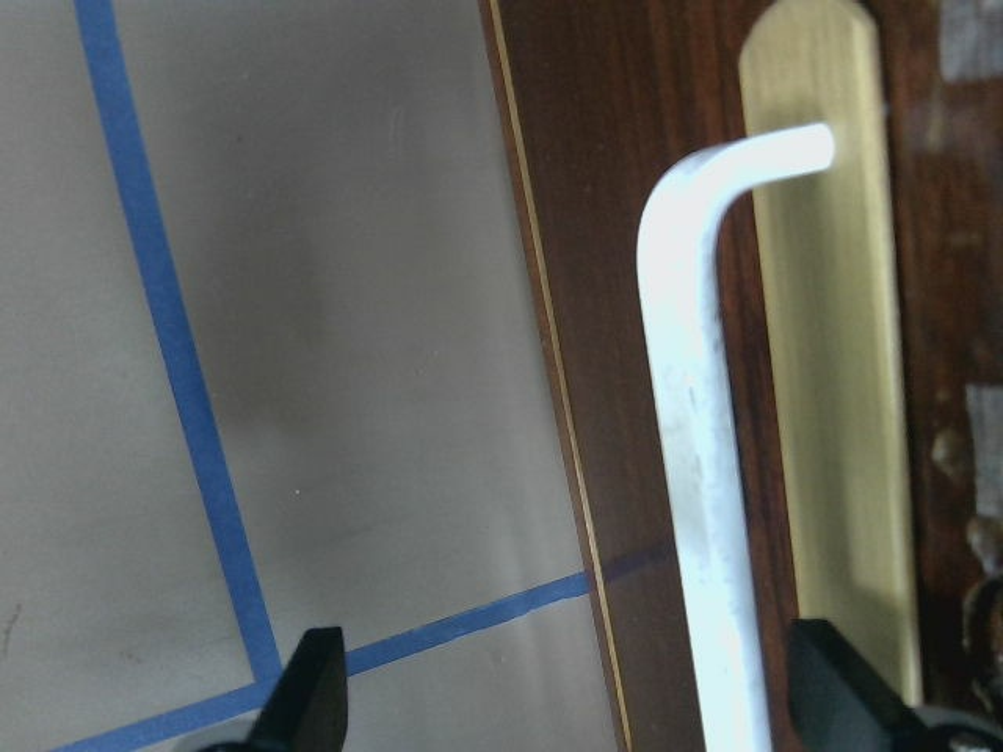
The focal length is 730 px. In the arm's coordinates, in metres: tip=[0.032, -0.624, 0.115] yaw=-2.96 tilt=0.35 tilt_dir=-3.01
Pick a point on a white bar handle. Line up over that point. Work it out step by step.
White bar handle: pixel (698, 472)
Spot straight below the gripper: (433, 497)
Gap right in the image ~ 0.008 m
Gap up in the image ~ 0.046 m
Image right, in the arm's axes = (cos(yaw), sin(yaw)) = (cos(-2.96), sin(-2.96)) = (-0.984, -0.181)
Image up, in the arm's axes = (-sin(yaw), cos(yaw)) = (0.181, -0.984)
Move = gap right * image right + gap up * image up = 0.008 * (-0.984, -0.181) + 0.046 * (0.181, -0.984) = (0.000, -0.047) m
New position = tip + move = (0.032, -0.624) + (0.000, -0.047) = (0.032, -0.671) m
Distance to move = sqrt(0.000**2 + (-0.047)**2) = 0.047 m
Lined up before the move (within 0.02 m)? 0.047 >= 0.02, so no
